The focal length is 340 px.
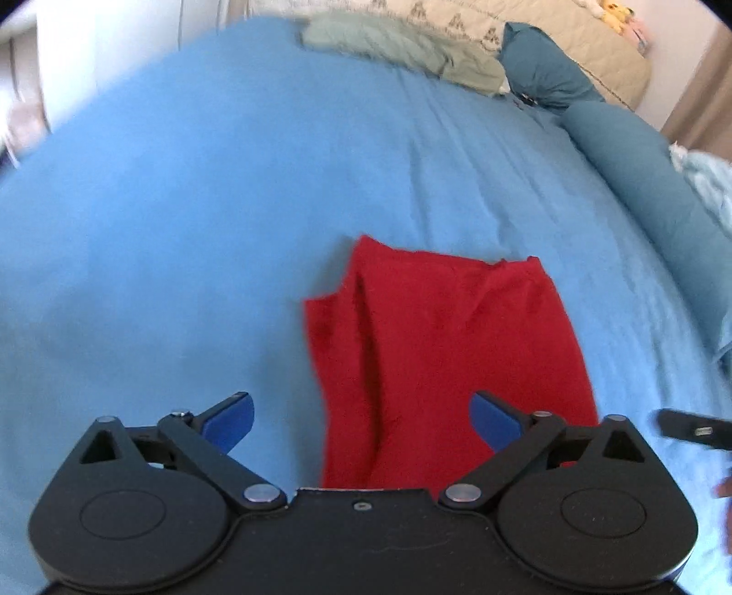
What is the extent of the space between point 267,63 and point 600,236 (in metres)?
0.74

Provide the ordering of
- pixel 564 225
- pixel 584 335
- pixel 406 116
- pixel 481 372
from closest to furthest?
pixel 481 372 → pixel 584 335 → pixel 564 225 → pixel 406 116

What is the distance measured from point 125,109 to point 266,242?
1.274ft

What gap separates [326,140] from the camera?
404 millimetres

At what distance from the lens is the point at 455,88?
76.4cm

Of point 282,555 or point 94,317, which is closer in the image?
point 282,555

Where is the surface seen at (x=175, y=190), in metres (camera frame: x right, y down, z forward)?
(-0.187, -0.126, 0.286)

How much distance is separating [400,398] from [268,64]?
72.3 cm

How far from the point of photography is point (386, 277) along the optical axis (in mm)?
271

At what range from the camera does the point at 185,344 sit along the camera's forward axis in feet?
0.68

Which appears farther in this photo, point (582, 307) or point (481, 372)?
point (582, 307)

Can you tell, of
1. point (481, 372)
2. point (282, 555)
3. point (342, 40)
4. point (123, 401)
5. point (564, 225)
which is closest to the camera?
point (282, 555)

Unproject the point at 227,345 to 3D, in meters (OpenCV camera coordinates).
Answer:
(-0.091, 0.020, 0.215)

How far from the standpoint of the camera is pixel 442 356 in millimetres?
244

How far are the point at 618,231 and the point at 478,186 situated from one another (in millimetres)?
334

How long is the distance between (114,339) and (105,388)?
3.7 centimetres

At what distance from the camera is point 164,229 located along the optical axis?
0.26 m

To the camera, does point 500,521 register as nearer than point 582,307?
Yes

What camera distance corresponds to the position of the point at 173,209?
0.27 m

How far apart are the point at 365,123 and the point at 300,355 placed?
1.335ft

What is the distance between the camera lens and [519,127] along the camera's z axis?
2.258 feet

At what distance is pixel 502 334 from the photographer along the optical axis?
10.61 inches

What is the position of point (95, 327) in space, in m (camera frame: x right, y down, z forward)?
(-0.193, 0.009, 0.190)
